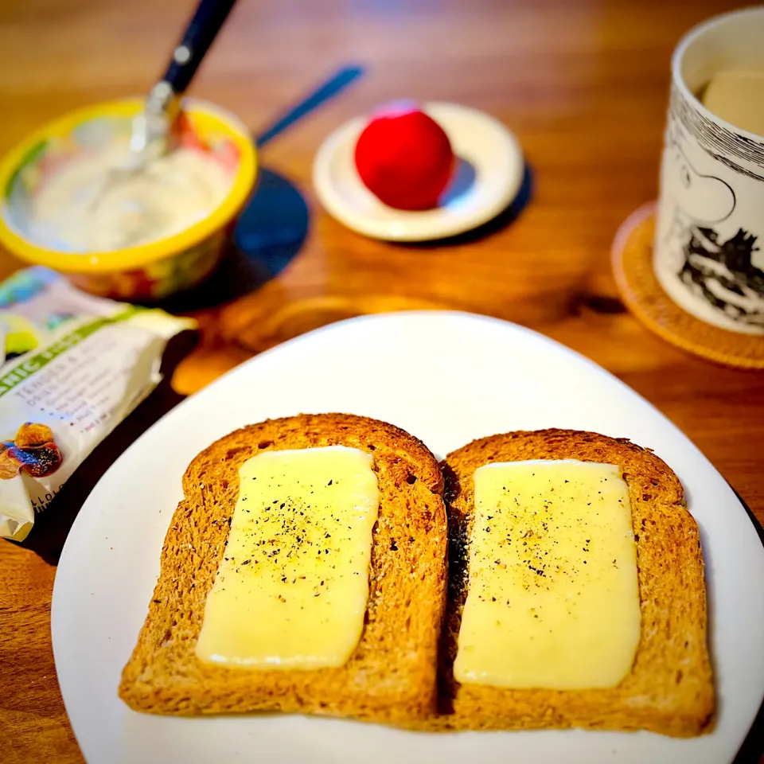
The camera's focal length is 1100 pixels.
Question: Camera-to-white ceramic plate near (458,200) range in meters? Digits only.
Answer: 0.565

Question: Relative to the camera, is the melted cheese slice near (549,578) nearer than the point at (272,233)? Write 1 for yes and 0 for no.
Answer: 1

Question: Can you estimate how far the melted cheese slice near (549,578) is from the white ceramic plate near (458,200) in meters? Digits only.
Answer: 0.232

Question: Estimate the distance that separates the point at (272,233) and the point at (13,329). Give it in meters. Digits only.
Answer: 0.145

